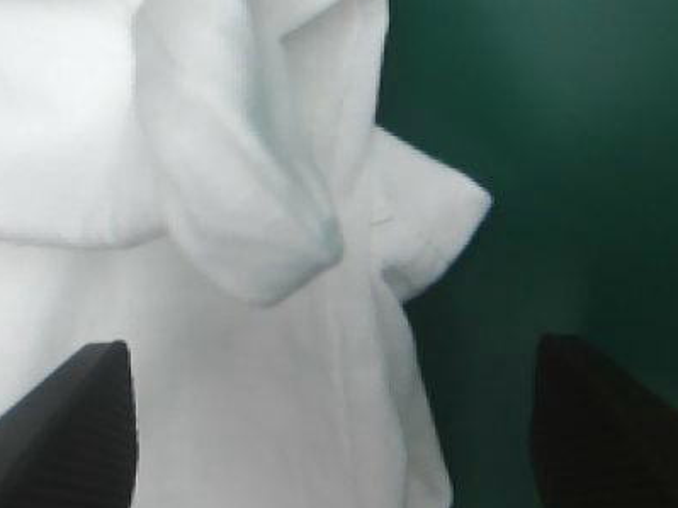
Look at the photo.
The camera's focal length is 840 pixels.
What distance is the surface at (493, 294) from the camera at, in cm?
14

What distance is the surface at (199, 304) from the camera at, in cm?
14

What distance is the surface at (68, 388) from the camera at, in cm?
10

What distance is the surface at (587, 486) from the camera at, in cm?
10

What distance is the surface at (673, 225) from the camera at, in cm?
13

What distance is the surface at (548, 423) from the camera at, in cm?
12

